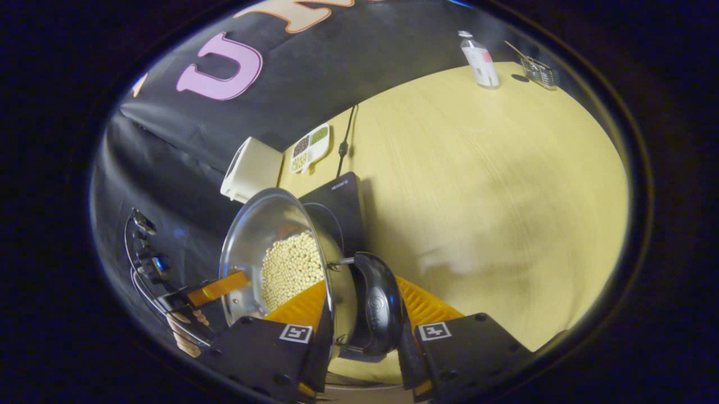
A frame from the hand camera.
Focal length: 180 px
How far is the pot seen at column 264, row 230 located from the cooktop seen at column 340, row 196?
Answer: Around 14.7 cm, point to point.
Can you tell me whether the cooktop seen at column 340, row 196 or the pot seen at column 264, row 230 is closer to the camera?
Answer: Should be the pot.
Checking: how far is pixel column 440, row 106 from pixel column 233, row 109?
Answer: Roughly 59.7 cm.
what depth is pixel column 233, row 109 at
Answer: The depth is 38.4 cm.
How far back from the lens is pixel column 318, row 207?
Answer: 34.1 cm or so.
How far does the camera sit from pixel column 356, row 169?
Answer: Pixel column 356, row 169 sits about 39.3 cm away.
